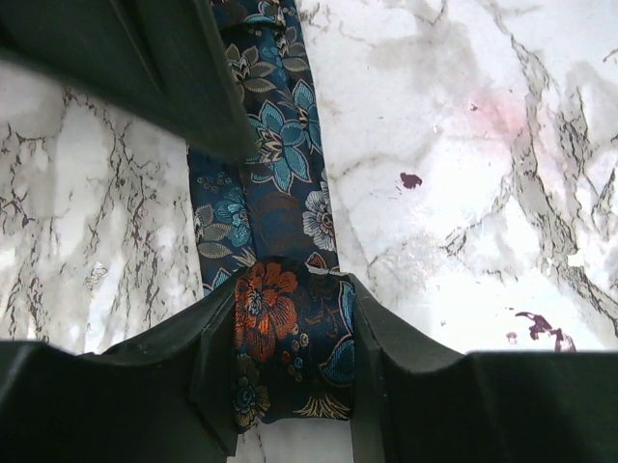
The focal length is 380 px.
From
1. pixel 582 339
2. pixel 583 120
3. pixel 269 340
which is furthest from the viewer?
pixel 583 120

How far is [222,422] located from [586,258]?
0.513 ft

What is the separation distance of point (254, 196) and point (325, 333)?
0.07 meters

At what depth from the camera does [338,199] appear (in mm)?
166

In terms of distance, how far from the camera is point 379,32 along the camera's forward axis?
0.626 feet

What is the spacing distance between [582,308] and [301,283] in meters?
0.12

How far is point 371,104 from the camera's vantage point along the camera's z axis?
7.05 inches

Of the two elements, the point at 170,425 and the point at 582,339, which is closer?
the point at 170,425

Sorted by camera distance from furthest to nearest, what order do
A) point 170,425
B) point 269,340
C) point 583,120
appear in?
point 583,120 → point 269,340 → point 170,425

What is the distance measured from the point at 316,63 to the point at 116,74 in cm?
10.0

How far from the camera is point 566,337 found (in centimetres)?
14.9

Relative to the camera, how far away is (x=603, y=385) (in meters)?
0.03

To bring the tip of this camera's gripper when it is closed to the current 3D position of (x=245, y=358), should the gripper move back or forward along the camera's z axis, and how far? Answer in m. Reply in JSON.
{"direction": "back", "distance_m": 0.040}

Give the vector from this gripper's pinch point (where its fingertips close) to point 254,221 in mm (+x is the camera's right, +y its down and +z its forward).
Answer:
(-17, -25, 6)

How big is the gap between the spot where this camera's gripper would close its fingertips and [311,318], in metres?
0.04

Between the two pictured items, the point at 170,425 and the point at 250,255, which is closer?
the point at 170,425

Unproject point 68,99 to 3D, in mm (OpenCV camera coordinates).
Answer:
(-119, -66, 182)

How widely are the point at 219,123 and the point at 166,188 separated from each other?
0.05m

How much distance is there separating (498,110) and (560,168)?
0.04 m

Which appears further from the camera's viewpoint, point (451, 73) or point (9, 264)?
point (451, 73)

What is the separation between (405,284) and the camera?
6.13 inches

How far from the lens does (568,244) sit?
0.523 feet

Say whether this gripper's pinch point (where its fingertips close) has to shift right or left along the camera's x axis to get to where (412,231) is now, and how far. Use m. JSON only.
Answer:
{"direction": "right", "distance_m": 0.050}

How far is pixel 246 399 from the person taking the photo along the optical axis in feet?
0.37

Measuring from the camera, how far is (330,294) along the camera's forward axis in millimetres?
111

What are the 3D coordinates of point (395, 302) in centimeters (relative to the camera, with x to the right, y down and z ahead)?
(3.4, 2.7, 15.4)

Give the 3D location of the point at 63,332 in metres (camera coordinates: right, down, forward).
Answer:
(-0.101, 0.039, 0.152)
